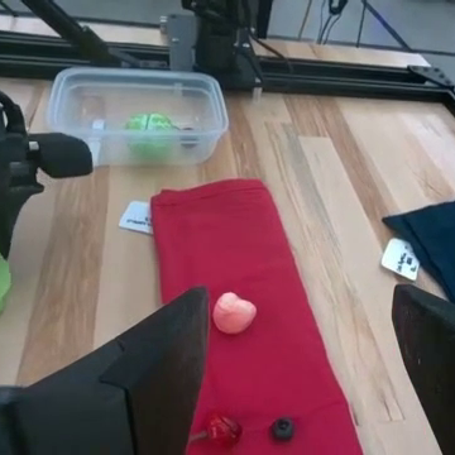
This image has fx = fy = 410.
Operator: Seen in the photo, is the red cloth seen at (220,238) positioned left or right of the white tag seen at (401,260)?
(a) left
(b) right
Robot: (a) left
Operator: In image terms, is the needed movement of the round green toy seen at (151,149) to the left or to the right to align it with the gripper?
(a) right
(b) left
Robot: (a) right
Operator: In image coordinates, must the round green toy move up or down to reach the red cloth seen at (220,238)?
(a) down
(b) up
Robot: (a) down
Operator: If someone slid the round green toy over to the white tag, would it travel up or down in the frame?
(a) up
(b) down
Robot: (b) down
